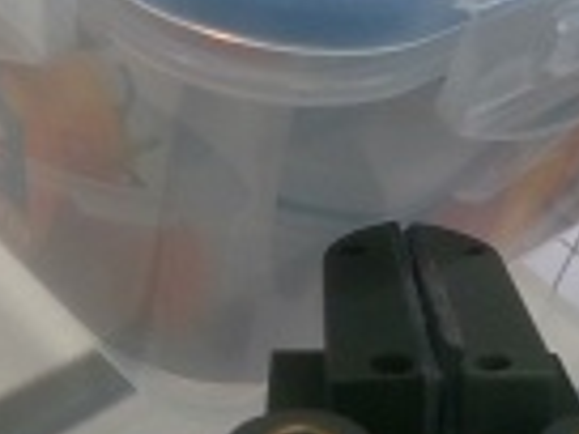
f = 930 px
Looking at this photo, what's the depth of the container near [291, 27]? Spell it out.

four inches

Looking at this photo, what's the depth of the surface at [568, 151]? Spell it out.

seven inches

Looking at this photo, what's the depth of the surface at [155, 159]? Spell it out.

four inches

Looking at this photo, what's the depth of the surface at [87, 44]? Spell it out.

four inches

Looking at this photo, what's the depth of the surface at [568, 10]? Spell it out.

five inches

